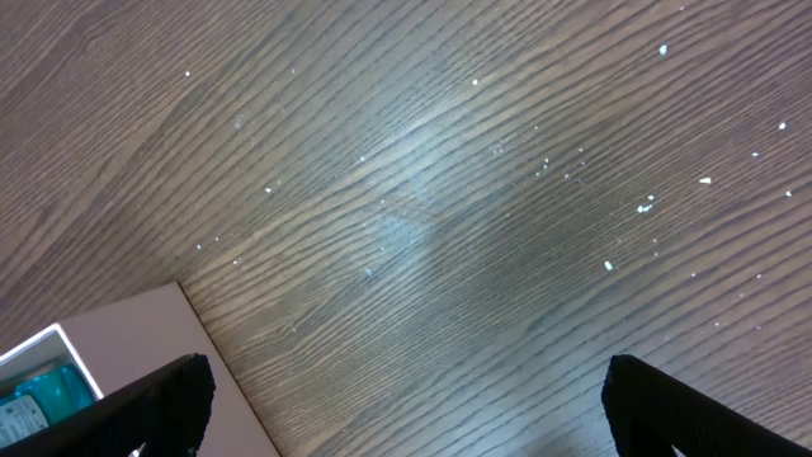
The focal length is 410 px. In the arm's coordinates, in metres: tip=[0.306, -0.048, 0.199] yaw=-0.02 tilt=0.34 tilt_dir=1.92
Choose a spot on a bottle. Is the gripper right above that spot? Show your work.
Bottle: pixel (52, 395)
Where the gripper would land: (439, 244)
Offset right in the picture: about -0.311 m
Offset up in the picture: about -0.131 m
Picture right, in the arm's axes = (cos(yaw), sin(yaw)) = (cos(-0.02), sin(-0.02)) = (1.000, -0.020)
Picture up, in the arm's axes = (-sin(yaw), cos(yaw)) = (0.020, 1.000)
Move = offset right * picture right + offset up * picture up = -0.311 * (1.000, -0.020) + (-0.131) * (0.020, 1.000) = (-0.314, -0.125) m
Target = tip + move = (0.306, -0.048) + (-0.314, -0.125) = (-0.008, -0.173) m
Length of the move = sqrt((-0.314)^2 + (-0.125)^2) = 0.338 m
Lined up (within 0.02 m)? 0.338 >= 0.02, so no
